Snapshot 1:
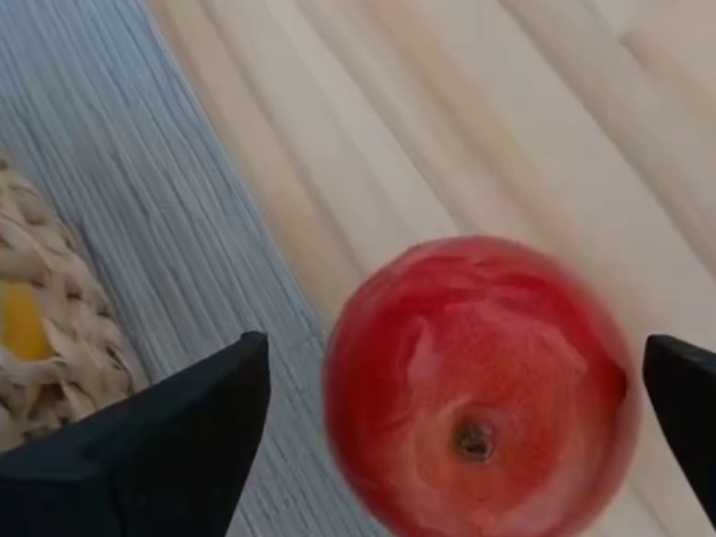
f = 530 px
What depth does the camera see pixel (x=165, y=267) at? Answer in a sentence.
The range from the camera to pixel (x=165, y=267) is 21.8 cm.
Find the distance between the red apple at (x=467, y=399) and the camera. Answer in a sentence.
The z-distance from the camera to the red apple at (x=467, y=399) is 10.6 cm.
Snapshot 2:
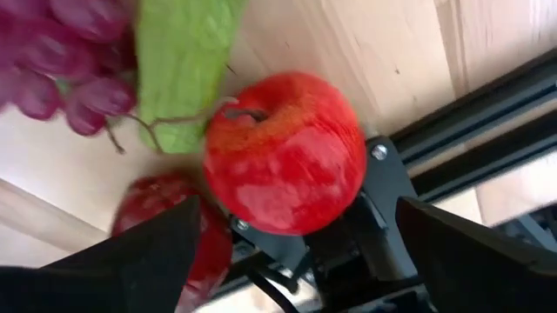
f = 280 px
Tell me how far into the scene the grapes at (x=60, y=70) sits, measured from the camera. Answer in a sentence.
Relative to the camera, the grapes at (x=60, y=70) sit at a depth of 9.7 cm.
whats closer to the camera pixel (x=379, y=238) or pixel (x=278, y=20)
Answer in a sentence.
When pixel (x=379, y=238) and pixel (x=278, y=20) are compared by distance to the camera, the closer is pixel (x=278, y=20).
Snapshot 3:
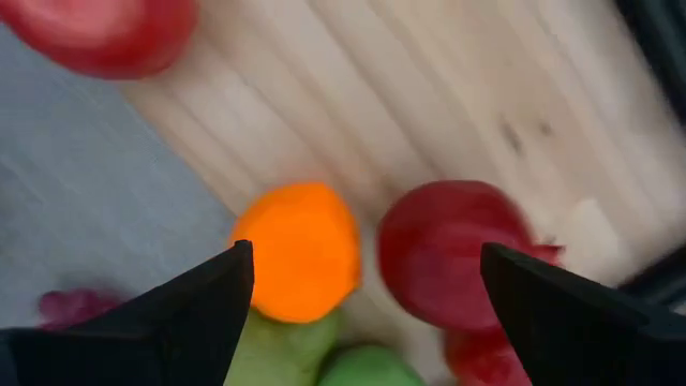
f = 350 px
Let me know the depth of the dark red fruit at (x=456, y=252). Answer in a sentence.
The depth of the dark red fruit at (x=456, y=252) is 15.8 cm.
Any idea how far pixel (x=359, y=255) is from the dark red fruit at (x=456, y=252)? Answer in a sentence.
The straight-line distance between pixel (x=359, y=255) and the dark red fruit at (x=456, y=252) is 5.5 cm.
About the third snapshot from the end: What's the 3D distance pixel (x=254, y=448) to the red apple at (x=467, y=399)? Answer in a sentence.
The straight-line distance between pixel (x=254, y=448) and the red apple at (x=467, y=399) is 4.2 cm.
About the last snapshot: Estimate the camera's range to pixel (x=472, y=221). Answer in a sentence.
Pixel (x=472, y=221) lies at roughly 15.9 cm from the camera.
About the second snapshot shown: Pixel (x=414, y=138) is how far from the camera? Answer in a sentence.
The range from the camera to pixel (x=414, y=138) is 19.2 cm.
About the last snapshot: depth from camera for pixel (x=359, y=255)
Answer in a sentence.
Seen from the camera, pixel (x=359, y=255) lies at a depth of 19.2 cm.
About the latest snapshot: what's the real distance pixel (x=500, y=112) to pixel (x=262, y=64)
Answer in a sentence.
The distance of pixel (x=500, y=112) from pixel (x=262, y=64) is about 14.7 cm.
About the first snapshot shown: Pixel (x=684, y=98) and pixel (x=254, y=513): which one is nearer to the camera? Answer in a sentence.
Of pixel (x=684, y=98) and pixel (x=254, y=513), the lower depth value goes to pixel (x=684, y=98).
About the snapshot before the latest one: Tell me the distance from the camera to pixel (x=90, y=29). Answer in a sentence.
Judging by eye, pixel (x=90, y=29) is 9.3 cm from the camera.
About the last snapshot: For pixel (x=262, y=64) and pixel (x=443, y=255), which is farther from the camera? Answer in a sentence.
Of pixel (x=262, y=64) and pixel (x=443, y=255), the more remote from the camera is pixel (x=262, y=64).
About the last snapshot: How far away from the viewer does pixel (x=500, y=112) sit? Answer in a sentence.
Seen from the camera, pixel (x=500, y=112) lies at a depth of 21.4 cm.
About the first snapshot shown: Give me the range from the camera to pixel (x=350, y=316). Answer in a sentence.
Measured from the camera, pixel (x=350, y=316) is 12.6 cm away.
